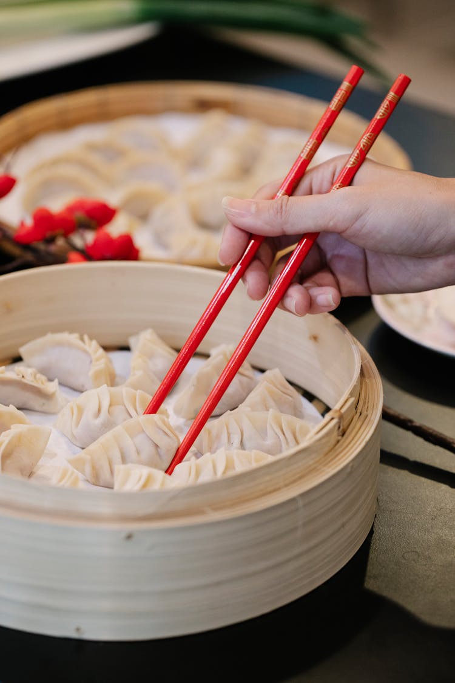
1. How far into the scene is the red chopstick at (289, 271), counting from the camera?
Somewhere near 63.0 cm.
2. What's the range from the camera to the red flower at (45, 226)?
That's 77.8 cm.
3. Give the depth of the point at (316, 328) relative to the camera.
Roughly 67.4 cm.
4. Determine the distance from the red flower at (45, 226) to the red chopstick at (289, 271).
It comes to 20.9 cm.
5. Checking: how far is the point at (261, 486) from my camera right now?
Its depth is about 54.2 cm.
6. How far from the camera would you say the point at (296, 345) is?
About 69.3 cm.
